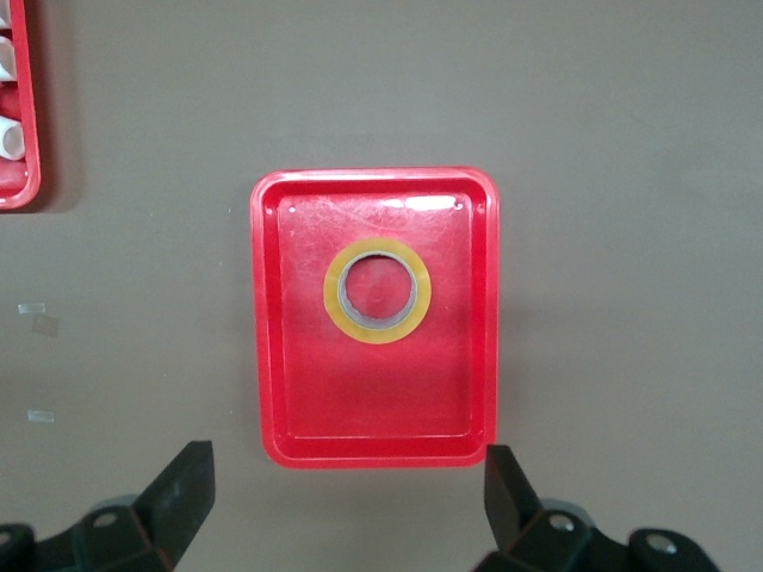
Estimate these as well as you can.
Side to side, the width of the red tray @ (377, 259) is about 0.26 m.
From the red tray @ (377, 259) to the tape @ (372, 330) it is 0.09 m.
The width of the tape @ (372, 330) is 0.11 m.
